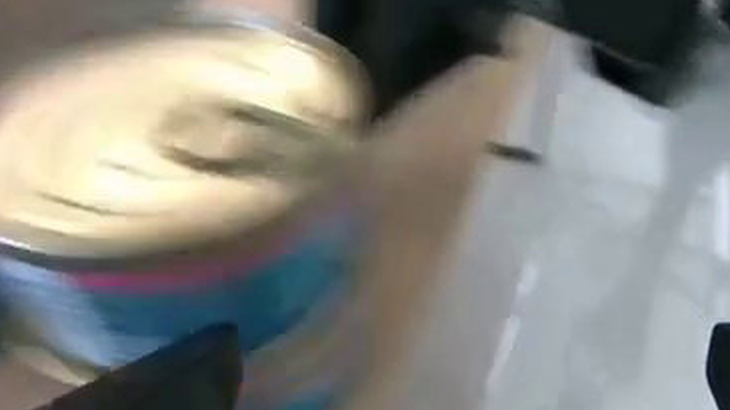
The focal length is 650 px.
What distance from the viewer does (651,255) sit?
16.17 inches

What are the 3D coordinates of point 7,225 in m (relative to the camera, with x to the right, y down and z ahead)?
(-0.067, 0.004, 0.127)

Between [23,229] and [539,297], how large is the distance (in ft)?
1.058

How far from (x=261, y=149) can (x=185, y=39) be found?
0.048m

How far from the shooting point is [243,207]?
12.8 cm

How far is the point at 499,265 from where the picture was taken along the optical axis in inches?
16.41

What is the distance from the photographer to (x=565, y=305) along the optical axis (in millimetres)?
388

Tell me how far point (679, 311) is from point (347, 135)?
312mm

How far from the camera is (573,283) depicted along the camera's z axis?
0.399 metres

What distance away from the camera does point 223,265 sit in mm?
128

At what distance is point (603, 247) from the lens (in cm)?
41.9

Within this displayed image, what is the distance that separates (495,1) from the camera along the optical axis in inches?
7.60

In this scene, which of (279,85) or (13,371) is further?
(13,371)

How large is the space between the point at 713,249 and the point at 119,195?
1.298 ft

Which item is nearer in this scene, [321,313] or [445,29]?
[321,313]

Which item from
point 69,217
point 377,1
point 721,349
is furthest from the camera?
point 377,1

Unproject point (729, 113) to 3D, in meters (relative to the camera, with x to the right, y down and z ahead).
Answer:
(0.304, -0.077, 0.519)
